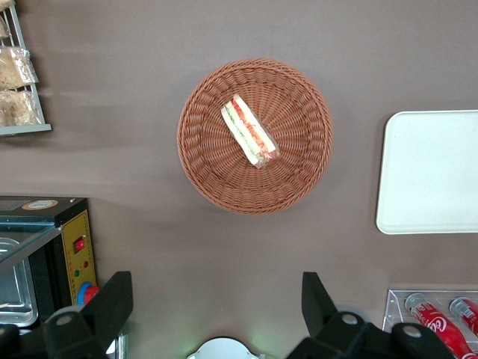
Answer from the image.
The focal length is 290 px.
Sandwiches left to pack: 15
1. State whether the round reddish-brown basket at x=202, y=168 appears left or right of the gripper. Format: JSON
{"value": "left"}
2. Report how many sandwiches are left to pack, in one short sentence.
There are 15 sandwiches left to pack.
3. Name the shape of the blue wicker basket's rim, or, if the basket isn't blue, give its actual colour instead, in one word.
Brown
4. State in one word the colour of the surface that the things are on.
Grey
5. Gripper-to-sandwich at x=250, y=132 alignment offset, please. [metres] Format: JSON Positive means right and up.
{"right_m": 0.030, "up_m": 0.082}
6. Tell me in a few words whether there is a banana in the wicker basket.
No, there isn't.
